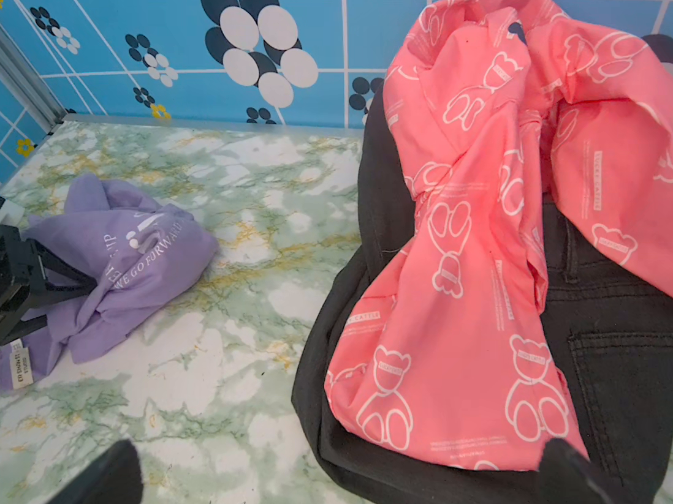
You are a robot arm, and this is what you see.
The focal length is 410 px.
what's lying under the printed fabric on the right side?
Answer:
dark jeans or similar denim garment
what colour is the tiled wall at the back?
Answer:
light blue
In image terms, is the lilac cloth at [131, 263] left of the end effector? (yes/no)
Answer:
yes
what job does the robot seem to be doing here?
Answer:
It looks like it's handling or sorting clothes on a marble-patterned surface.
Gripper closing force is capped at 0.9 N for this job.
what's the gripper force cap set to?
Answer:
0.9 N
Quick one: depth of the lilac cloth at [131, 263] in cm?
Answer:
40.9 centimeters
